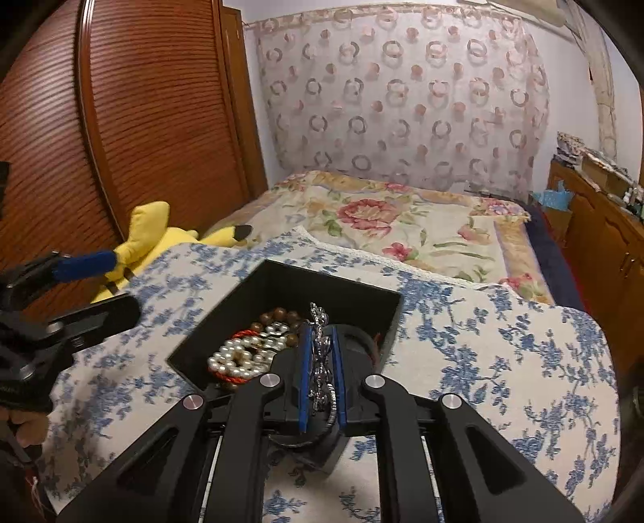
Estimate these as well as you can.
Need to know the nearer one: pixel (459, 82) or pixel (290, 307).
pixel (290, 307)
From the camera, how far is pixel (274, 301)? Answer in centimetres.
23.9
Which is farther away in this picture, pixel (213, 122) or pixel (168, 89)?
pixel (213, 122)
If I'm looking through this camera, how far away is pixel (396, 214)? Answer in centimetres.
98.6
